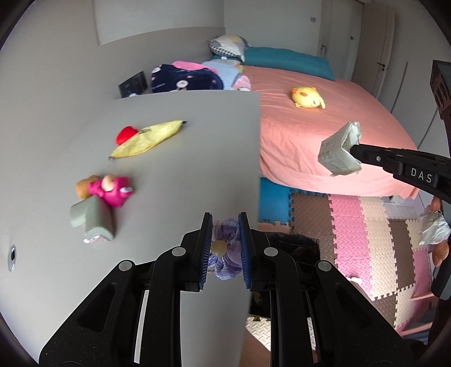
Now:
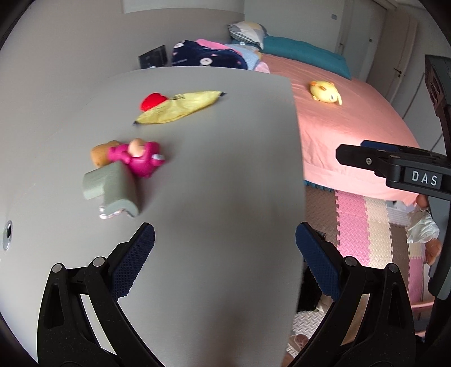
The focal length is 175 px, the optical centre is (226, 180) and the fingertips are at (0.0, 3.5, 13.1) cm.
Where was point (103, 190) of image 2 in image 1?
[85, 219]
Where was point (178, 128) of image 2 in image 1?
[147, 159]
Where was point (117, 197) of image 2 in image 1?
[94, 225]
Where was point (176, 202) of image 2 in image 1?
[141, 227]
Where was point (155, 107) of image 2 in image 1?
[127, 141]
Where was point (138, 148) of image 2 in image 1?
[109, 183]
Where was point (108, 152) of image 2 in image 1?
[88, 186]
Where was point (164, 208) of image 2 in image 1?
[133, 232]
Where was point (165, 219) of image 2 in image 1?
[134, 241]
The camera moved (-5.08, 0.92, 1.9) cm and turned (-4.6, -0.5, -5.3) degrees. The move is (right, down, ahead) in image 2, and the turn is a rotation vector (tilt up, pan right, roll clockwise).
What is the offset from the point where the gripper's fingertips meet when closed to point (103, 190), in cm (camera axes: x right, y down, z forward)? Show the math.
In image 1: (85, 219)
Lens distortion: too large to triangulate
Depth by eye: about 13.8 cm
Right of the camera: about -12.0 cm
Down from the camera: about 0.9 cm
From the fingertips = (right, down, depth) - fingertips = (-12.0, 0.9, 13.8) - (0.0, 3.5, 13.1) = (-12.0, -2.6, 0.7) cm
Between the fingers? no
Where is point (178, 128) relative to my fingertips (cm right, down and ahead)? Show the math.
In image 1: (147, 159)
Lens distortion: too large to triangulate
Depth by eye: about 23.1 cm
Right of the camera: about -6.8 cm
Down from the camera: about -7.3 cm
From the fingertips = (right, down, depth) - fingertips = (-6.8, -7.3, 23.1) - (0.0, 3.5, 13.1) = (-6.8, -10.8, 10.0) cm
Between the fingers? no
